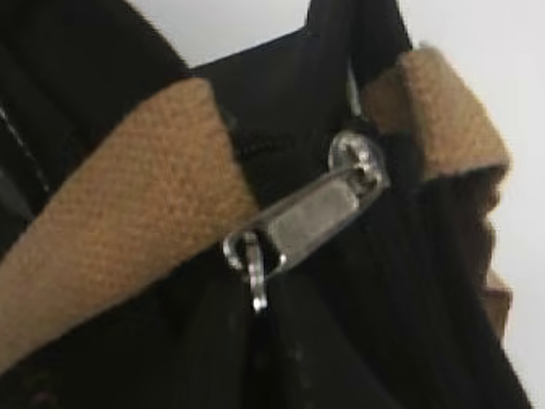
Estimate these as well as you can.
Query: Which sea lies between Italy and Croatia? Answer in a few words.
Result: The Adriatic Sea
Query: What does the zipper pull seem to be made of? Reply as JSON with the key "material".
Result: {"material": "metal"}
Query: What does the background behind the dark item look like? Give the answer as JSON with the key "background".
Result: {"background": "plain, pale grey or white surface"}
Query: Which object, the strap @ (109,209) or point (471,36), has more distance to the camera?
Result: Point (471,36)
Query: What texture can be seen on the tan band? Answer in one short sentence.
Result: The tan band has a coarse, woven texture.
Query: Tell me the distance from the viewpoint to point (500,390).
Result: 123 millimeters
